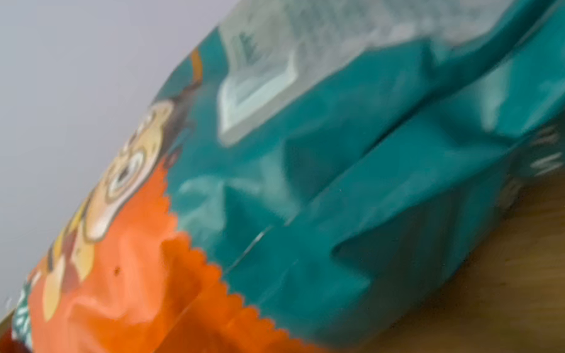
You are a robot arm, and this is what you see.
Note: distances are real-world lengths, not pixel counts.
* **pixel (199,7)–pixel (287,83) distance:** 463 millimetres
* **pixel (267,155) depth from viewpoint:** 99 millimetres
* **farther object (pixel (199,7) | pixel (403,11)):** Pixel (199,7)
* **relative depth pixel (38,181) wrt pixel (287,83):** 368 millimetres
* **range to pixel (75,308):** 128 millimetres
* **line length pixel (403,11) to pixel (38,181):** 471 millimetres
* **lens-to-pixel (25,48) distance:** 460 millimetres
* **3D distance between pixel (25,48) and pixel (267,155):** 450 millimetres
